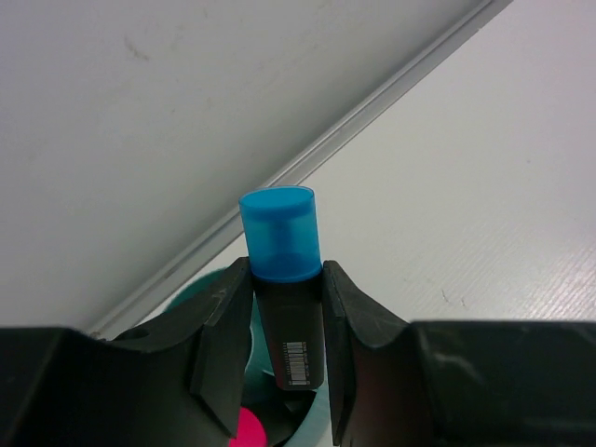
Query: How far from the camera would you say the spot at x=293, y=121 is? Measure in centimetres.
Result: ~50.2 cm.
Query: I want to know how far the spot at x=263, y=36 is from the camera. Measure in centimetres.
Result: ~40.8 cm.
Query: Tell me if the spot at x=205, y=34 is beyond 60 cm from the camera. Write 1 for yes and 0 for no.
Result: 0
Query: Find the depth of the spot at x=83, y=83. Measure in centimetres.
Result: ~32.5 cm.
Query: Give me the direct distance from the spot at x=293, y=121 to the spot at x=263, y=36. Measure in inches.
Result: ~4.8 in.
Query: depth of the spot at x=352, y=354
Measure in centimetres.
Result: ~7.2 cm.
